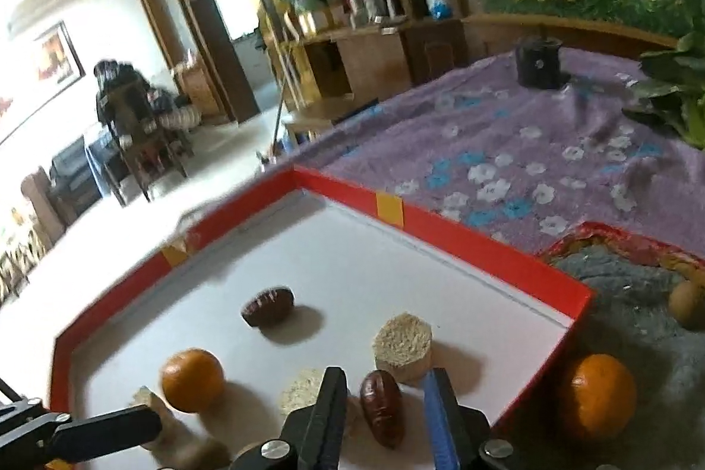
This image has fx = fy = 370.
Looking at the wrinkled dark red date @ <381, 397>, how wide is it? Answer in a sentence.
Measured across, the wrinkled dark red date @ <381, 397> comes to 15 millimetres.
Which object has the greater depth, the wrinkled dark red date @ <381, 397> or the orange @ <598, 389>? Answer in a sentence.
Given the wrinkled dark red date @ <381, 397> and the orange @ <598, 389>, the farther one from the lens is the wrinkled dark red date.
